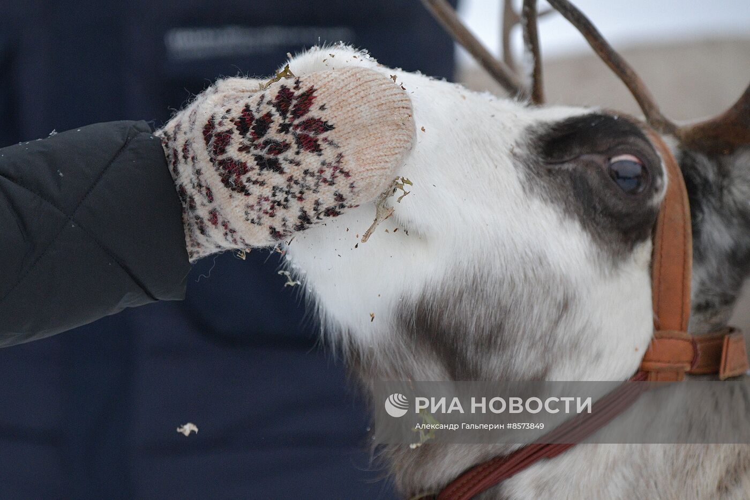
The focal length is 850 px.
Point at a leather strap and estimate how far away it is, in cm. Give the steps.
Pixel: (546, 443)
Opposite edges: (438, 498), (643, 387)
Size in the image = sqrt((643 - 438)^2 + (498 - 387)^2) = 233 px
True size: about 19.6 cm
Distance from the camera = focal length * true size / size in the image = 850 * 19.6 / 233 = 71.5 cm
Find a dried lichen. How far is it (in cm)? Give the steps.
Pixel: (382, 206)
Opposite edges: (361, 241), (405, 177)
Size in the image = sqrt((405 - 361)^2 + (241 - 177)^2) = 78 px
True size: about 5.7 cm
Distance from the camera = focal length * true size / size in the image = 850 * 5.7 / 78 = 62.1 cm
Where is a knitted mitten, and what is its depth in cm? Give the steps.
Pixel: (283, 153)
Opposite edges: (179, 191), (411, 110)
Size in the image = sqrt((411 - 179)^2 + (191 - 110)^2) = 246 px
True size: about 17.4 cm
Distance from the camera = focal length * true size / size in the image = 850 * 17.4 / 246 = 60.1 cm
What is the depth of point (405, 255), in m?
0.66
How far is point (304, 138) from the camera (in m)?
0.60
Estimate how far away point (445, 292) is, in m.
0.68
